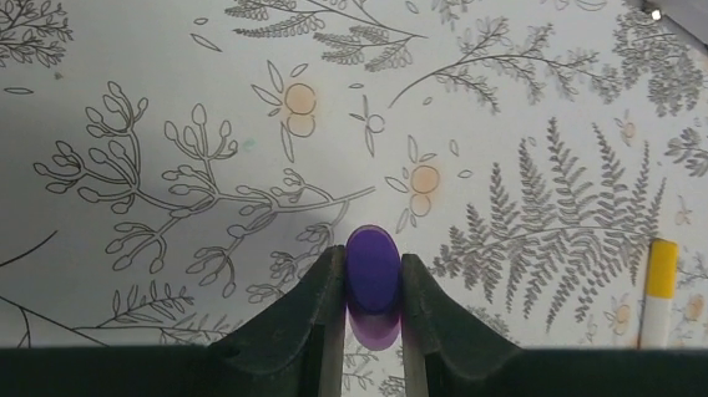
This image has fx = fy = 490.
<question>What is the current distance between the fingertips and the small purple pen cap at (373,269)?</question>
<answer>About 23 millimeters.</answer>
